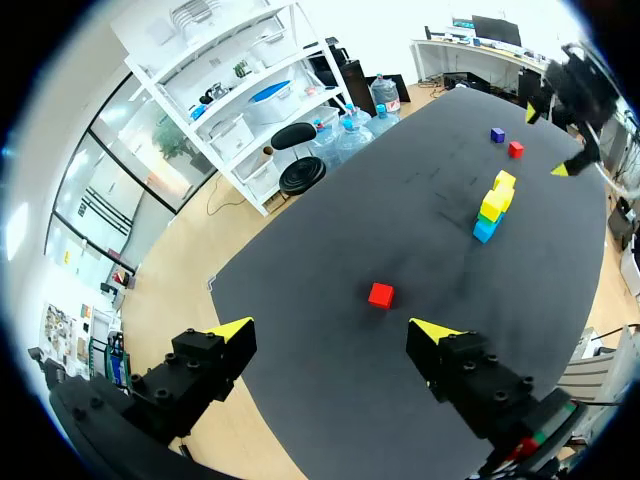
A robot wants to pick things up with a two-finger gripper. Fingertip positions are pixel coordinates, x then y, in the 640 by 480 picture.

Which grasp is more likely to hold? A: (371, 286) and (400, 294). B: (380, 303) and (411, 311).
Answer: A

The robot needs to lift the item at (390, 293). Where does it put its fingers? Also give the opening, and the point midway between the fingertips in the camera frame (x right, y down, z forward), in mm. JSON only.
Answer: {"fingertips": [[367, 294], [398, 302]], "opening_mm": 53, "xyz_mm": [84, 86, 318]}

